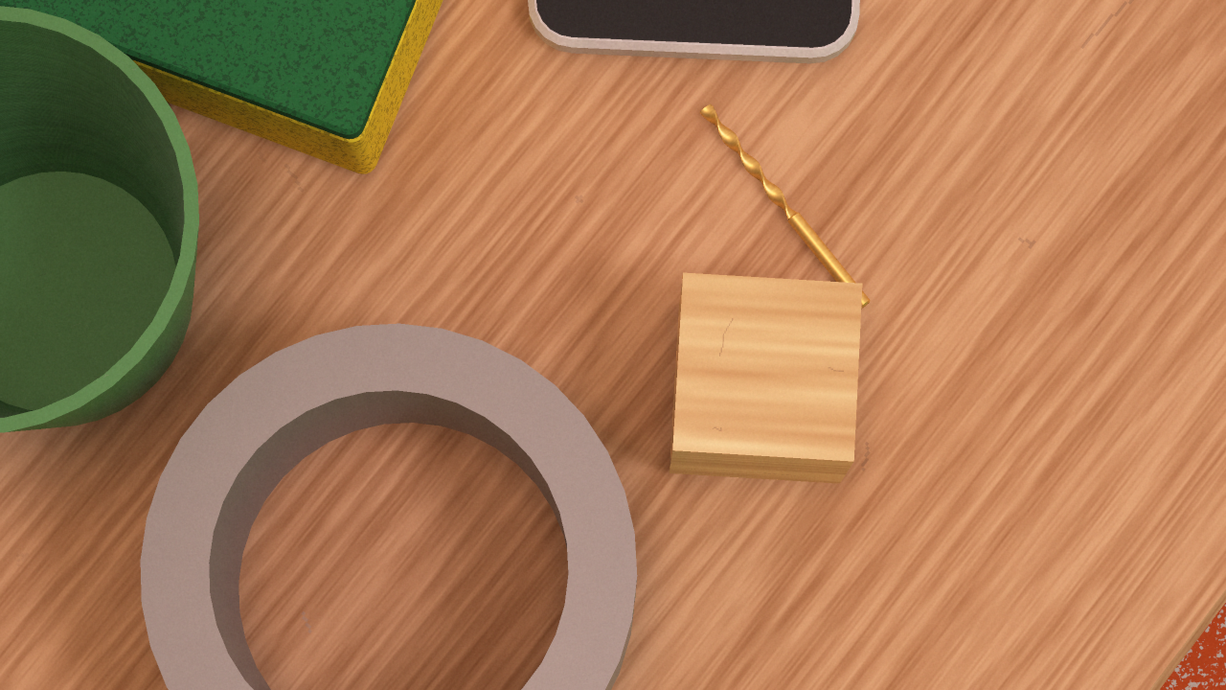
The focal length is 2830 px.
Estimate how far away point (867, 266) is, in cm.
65.9
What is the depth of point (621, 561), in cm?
59.9
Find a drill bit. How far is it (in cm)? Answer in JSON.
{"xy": [782, 202], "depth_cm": 65.8}
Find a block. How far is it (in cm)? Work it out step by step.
Pixel: (765, 378)
Edges: (676, 373), (857, 383)
Apparent size = √((857 − 676)² + (383 − 373)²) = 181 px
Physical size ≈ 3.9 cm
Distance from the camera = focal length × physical size ÷ apparent size = 2830 × 3.9 ÷ 181 = 61.0 cm
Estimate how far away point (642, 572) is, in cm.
64.6
